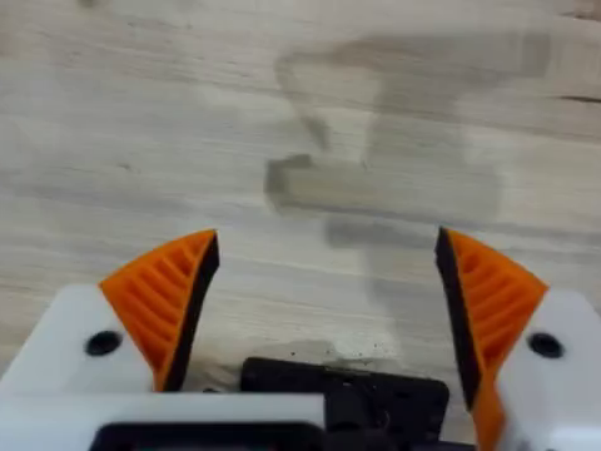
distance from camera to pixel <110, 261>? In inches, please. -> Approx. 16.8 in.
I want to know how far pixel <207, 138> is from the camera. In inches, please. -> Approx. 15.3 in.
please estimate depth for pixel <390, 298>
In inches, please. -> Approx. 16.8 in.
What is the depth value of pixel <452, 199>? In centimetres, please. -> Approx. 39.5 cm.
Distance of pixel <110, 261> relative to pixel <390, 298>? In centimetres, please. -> Approx. 26.0 cm.
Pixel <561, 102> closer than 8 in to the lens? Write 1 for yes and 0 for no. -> 0
